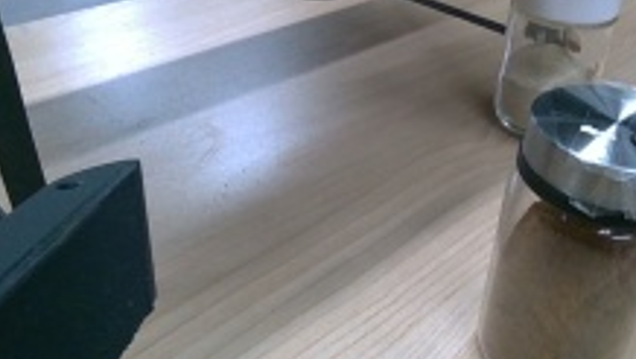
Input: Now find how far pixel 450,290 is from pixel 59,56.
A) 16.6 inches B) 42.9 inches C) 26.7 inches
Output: A
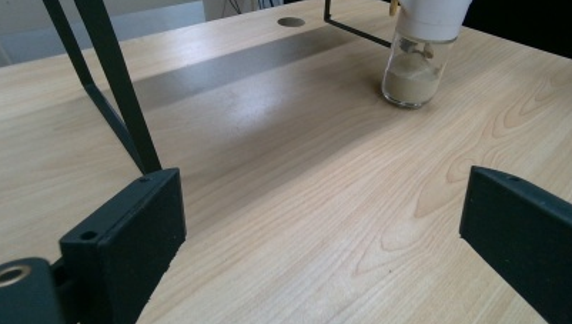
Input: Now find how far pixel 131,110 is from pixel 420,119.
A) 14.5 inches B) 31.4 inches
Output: A
